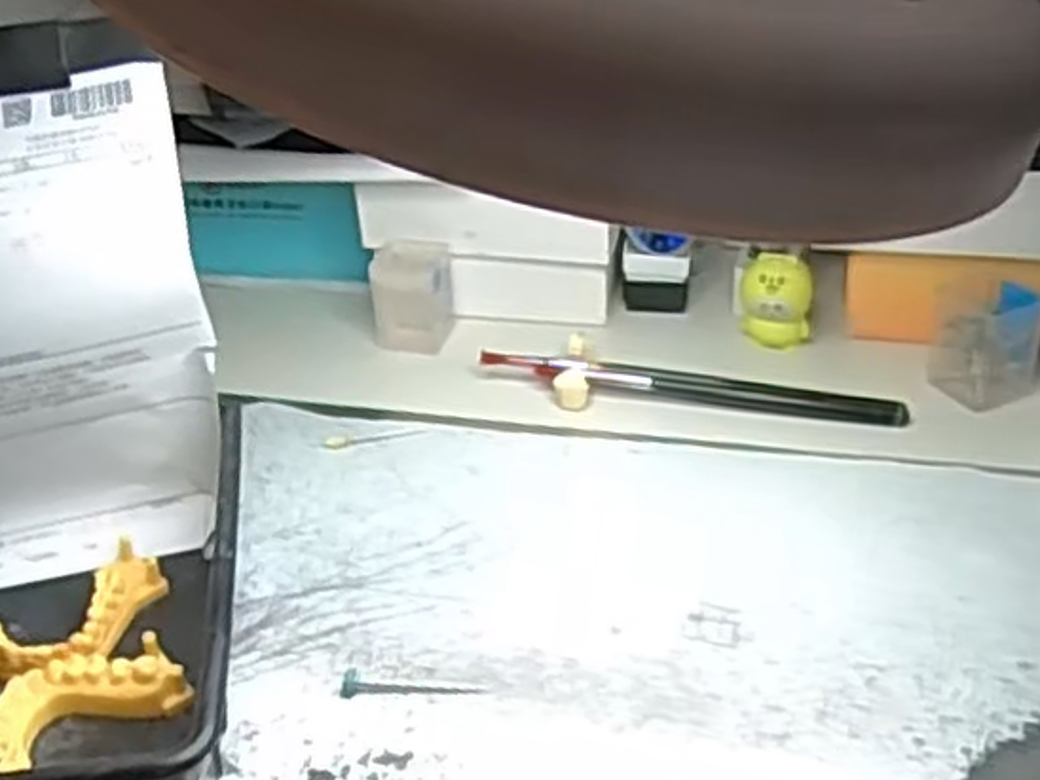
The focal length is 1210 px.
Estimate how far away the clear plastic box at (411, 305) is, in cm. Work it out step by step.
Opposite edges: (412, 241), (413, 353)
True size: about 5.9 cm
Size in the image = sqrt((413 - 412)^2 + (353 - 241)^2) = 112 px
Depth = focal length * true size / size in the image = 1210 * 5.9 / 112 = 63.7 cm
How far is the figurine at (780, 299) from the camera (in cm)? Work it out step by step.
Opposite edges: (776, 250), (776, 349)
True size: about 4.7 cm
Size in the image = 349 - 250 = 99 px
Depth = focal length * true size / size in the image = 1210 * 4.7 / 99 = 57.4 cm
